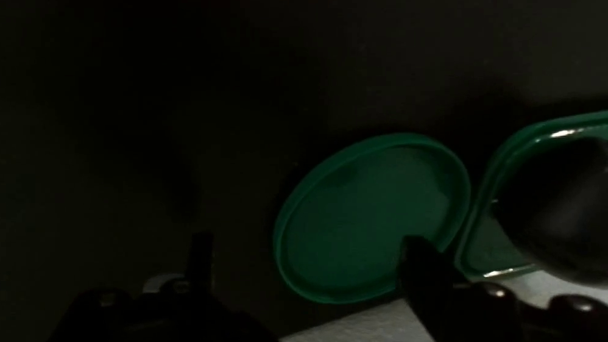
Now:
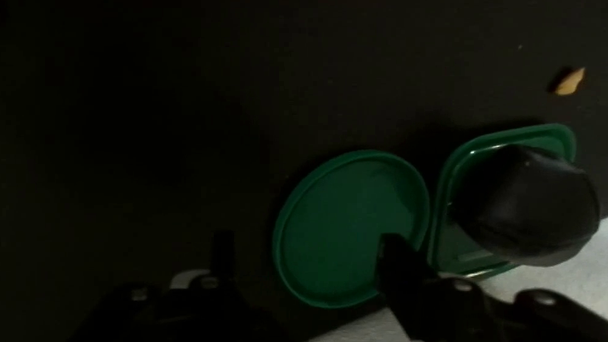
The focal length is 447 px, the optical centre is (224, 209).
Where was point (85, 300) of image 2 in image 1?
[53, 289]
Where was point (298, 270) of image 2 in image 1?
[301, 264]
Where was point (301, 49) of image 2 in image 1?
[330, 2]
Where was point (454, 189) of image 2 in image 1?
[503, 184]
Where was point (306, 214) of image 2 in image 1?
[317, 206]
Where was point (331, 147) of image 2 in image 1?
[356, 130]
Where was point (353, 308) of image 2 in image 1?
[361, 300]
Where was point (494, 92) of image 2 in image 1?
[581, 65]
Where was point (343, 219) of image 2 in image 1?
[361, 211]
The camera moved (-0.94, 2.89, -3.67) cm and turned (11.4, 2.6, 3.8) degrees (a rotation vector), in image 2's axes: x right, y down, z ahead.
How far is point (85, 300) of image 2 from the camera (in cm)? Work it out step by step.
Match in image 1: (53, 289)
Lens distortion: small
Without the rotation = (53, 289) rotated by (-11.4, -2.6, -3.8) degrees = (27, 401)
Parallax in y = 401 - 300 = 101 px
Pixels from centre = 401 - 209 = 192 px
Depth = (focal length × move down - pixels from centre × move ahead) / parallax = (447 × 2.89 - 192 × (-3.67)) / 101 = (1291.83 - (-704.64)) / 101 = 1996.47 / 101 = 19.8 cm
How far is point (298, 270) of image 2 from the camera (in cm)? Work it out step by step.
Match in image 1: (301, 264)
Lens distortion: small
Without the rotation = (301, 264) rotated by (-11.4, -2.6, -3.8) degrees = (290, 352)
Parallax in y = 352 - 270 = 82 px
Pixels from centre = 352 - 209 = 143 px
Depth = (focal length × move down - pixels from centre × move ahead) / parallax = (447 × 2.89 - 143 × (-3.67)) / 82 = (1291.83 - (-524.81)) / 82 = 1816.64 / 82 = 22.2 cm
